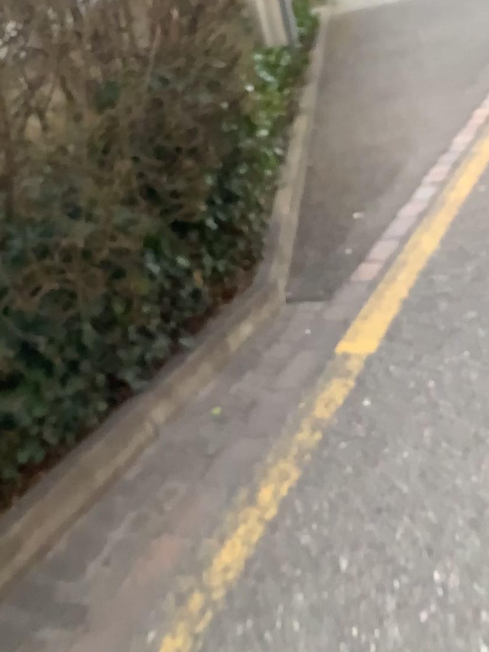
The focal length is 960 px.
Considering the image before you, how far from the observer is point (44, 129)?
2.42 metres

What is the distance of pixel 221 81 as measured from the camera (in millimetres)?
3364

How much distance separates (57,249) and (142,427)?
60 centimetres

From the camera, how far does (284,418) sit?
286 cm

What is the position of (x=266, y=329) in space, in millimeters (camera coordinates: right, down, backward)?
(77, 12, -3397)

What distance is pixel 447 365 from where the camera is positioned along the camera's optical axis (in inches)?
114

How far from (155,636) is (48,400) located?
751 millimetres

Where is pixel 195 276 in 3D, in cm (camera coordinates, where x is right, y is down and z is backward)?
(-17, -17, -326)

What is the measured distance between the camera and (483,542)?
214 centimetres

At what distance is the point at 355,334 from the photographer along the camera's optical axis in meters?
3.24

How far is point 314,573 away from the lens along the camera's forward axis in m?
2.20

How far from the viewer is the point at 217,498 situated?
8.43ft

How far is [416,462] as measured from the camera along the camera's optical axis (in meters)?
2.47

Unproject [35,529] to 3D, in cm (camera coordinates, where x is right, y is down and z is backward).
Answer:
(-52, 50, -247)
